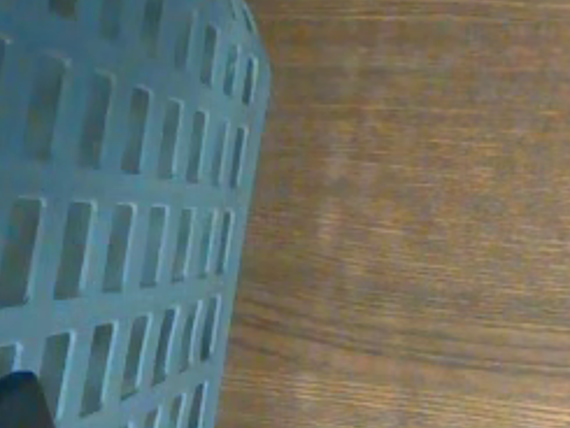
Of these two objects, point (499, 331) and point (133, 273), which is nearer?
point (133, 273)

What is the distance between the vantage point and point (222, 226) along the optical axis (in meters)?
0.354

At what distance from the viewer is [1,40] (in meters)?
0.186

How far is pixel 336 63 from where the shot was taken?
1.241ft

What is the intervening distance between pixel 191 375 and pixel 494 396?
134mm

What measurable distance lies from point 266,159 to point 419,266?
0.313 ft

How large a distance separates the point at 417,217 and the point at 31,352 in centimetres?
19.2

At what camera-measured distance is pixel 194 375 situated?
0.351 meters

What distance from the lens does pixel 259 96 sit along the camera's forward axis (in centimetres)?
37.9

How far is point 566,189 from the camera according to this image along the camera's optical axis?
33.2 centimetres

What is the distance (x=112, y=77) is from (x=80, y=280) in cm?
6.1

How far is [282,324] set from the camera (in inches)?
15.02

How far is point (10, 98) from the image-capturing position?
193 mm

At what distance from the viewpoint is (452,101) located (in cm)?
35.4

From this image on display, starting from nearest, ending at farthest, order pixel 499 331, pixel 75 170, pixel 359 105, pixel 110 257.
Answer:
pixel 75 170 → pixel 110 257 → pixel 499 331 → pixel 359 105

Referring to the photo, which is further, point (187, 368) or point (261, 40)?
point (261, 40)

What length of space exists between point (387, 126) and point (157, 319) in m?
0.142

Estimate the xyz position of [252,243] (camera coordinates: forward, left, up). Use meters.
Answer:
(0.390, 0.014, -0.014)

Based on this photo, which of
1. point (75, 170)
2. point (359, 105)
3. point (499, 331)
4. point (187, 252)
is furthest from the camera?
point (359, 105)

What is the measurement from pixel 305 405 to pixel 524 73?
190 mm

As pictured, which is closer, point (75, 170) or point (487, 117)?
point (75, 170)

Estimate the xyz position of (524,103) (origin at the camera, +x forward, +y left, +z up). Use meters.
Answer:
(0.341, -0.113, 0.052)

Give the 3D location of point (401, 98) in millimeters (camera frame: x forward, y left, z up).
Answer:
(364, -57, 56)
